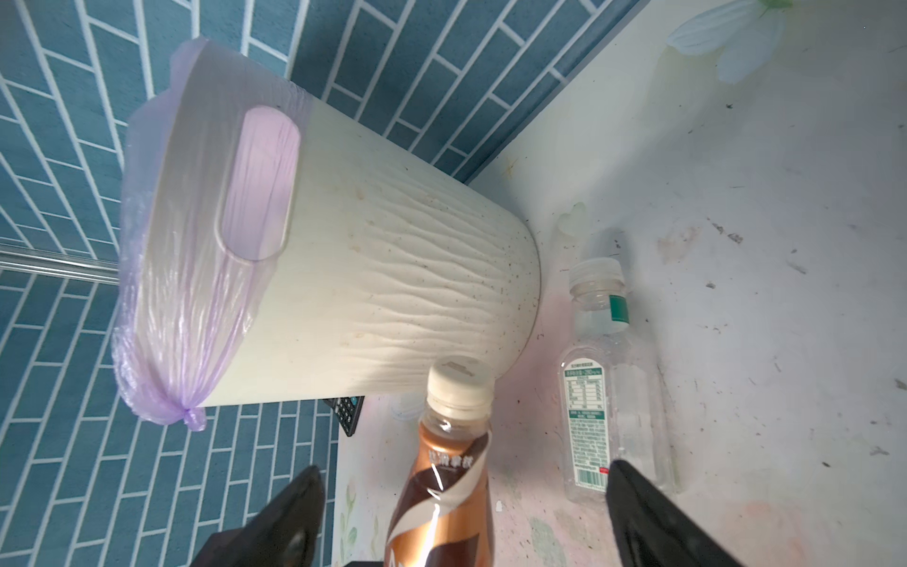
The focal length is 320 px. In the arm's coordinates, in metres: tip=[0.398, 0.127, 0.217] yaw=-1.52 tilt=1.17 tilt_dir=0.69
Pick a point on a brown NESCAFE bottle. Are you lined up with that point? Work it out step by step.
Brown NESCAFE bottle: pixel (442, 532)
Where the gripper would land if it went straight down: (716, 448)
Error right in the picture ≈ -0.061 m
Error up in the picture ≈ -0.029 m
Picture right, in the arm's axes = (cos(yaw), sin(yaw)) = (cos(-1.52), sin(-1.52)) = (0.051, -0.999)
Picture up, in the arm's axes = (-sin(yaw), cos(yaw)) = (0.999, 0.051)
Move = error right × picture right + error up × picture up = -0.061 × (0.051, -0.999) + (-0.029) × (0.999, 0.051) = (-0.032, 0.059) m
New position = tip + move = (0.398, 0.127) + (-0.032, 0.059) = (0.366, 0.186) m
Distance to move = √((-0.032)² + 0.059²) = 0.067 m
Lined up (within 0.02 m)? 0.067 ≥ 0.02, so no
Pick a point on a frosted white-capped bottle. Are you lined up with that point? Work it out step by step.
Frosted white-capped bottle: pixel (612, 406)
Where the gripper would land if it went straight down: (716, 448)
Error right in the picture ≈ -0.030 m
Error up in the picture ≈ 0.025 m
Picture right, in the arm's axes = (cos(yaw), sin(yaw)) = (cos(-1.52), sin(-1.52)) = (0.051, -0.999)
Picture up, in the arm's axes = (-sin(yaw), cos(yaw)) = (0.999, 0.051)
Move = error right × picture right + error up × picture up = -0.030 × (0.051, -0.999) + 0.025 × (0.999, 0.051) = (0.023, 0.031) m
New position = tip + move = (0.398, 0.127) + (0.023, 0.031) = (0.421, 0.158) m
Distance to move = √(0.023² + 0.031²) = 0.039 m
Lined up (within 0.02 m)? 0.039 ≥ 0.02, so no
